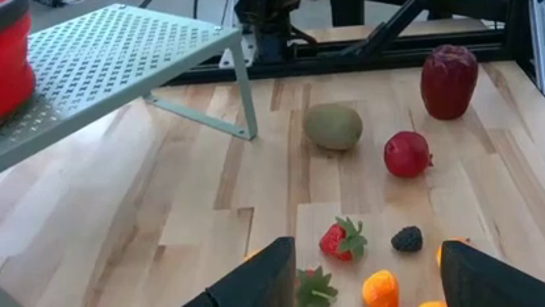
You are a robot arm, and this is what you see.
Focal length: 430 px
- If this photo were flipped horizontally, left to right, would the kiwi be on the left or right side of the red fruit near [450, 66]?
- right
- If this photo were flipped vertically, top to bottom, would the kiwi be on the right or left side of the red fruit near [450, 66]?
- left
